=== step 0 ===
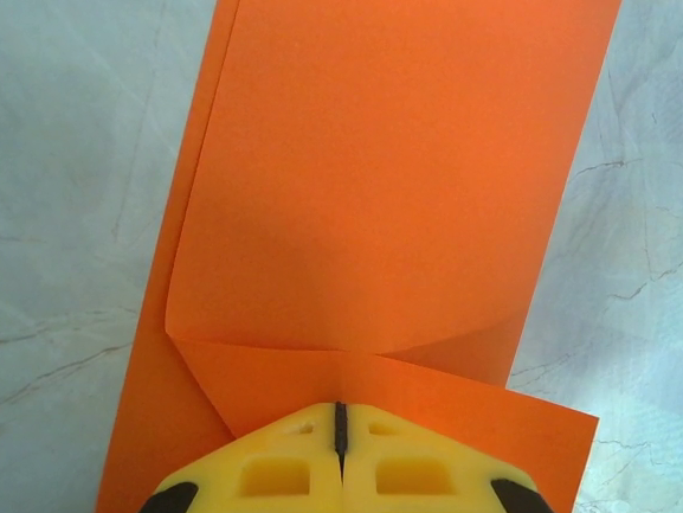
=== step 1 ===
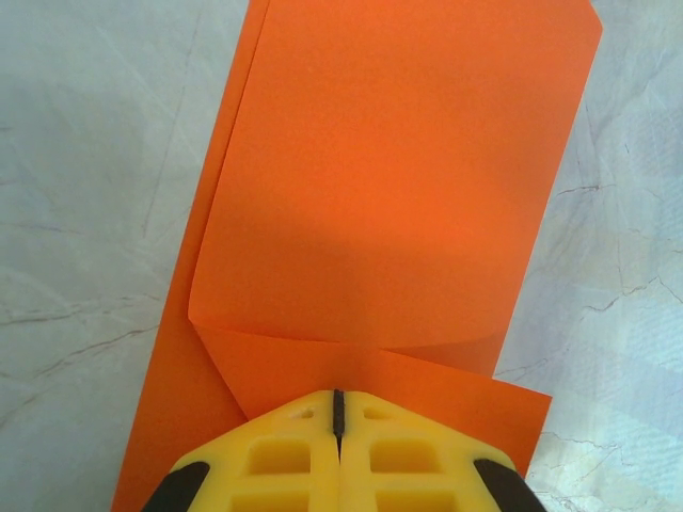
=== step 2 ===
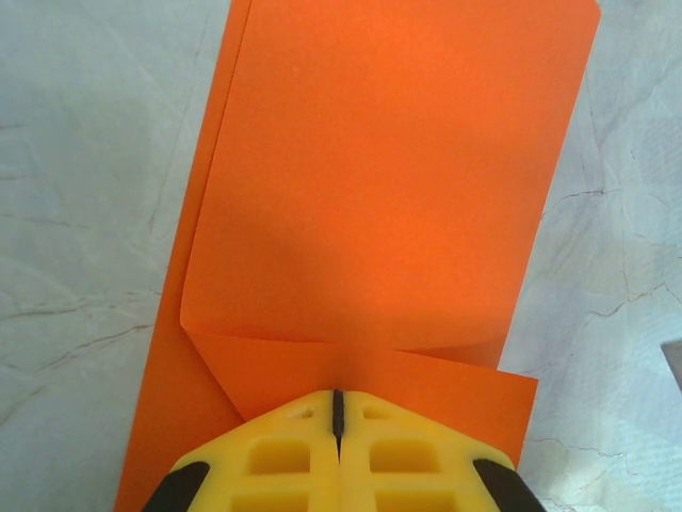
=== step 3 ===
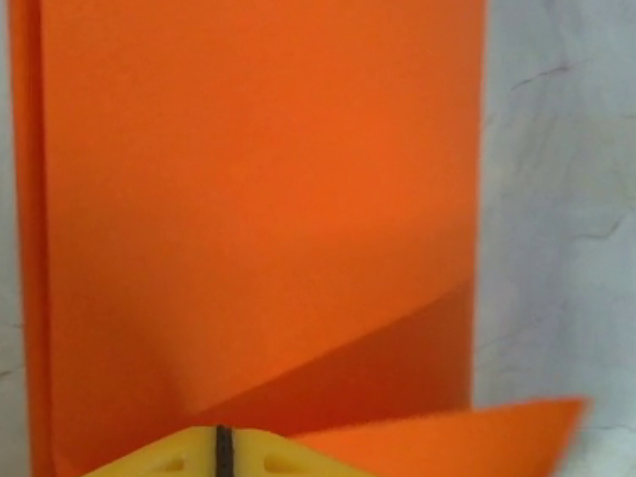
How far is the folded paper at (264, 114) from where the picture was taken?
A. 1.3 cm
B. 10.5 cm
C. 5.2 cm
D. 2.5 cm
B. 10.5 cm

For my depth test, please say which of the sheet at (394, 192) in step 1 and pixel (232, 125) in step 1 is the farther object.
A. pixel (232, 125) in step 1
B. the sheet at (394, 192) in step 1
B. the sheet at (394, 192) in step 1

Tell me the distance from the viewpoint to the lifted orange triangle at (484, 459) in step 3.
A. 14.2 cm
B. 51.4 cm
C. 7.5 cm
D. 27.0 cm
A. 14.2 cm

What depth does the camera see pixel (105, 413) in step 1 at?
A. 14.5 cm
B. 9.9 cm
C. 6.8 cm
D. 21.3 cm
C. 6.8 cm

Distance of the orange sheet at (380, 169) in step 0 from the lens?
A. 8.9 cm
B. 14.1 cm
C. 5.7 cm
A. 8.9 cm

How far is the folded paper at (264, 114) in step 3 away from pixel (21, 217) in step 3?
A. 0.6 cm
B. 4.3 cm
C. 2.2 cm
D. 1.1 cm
B. 4.3 cm

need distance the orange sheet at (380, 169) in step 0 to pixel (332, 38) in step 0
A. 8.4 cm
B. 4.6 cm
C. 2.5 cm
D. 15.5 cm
C. 2.5 cm

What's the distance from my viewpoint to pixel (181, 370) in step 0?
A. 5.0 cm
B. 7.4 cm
B. 7.4 cm

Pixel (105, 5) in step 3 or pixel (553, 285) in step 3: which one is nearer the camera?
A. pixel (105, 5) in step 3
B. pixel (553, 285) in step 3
A. pixel (105, 5) in step 3

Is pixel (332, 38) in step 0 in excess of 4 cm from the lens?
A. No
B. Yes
B. Yes

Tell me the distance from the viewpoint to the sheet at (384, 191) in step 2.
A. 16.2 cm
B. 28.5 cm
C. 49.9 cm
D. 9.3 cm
D. 9.3 cm

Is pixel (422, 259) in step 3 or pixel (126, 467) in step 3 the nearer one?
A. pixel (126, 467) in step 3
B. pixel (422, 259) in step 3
A. pixel (126, 467) in step 3

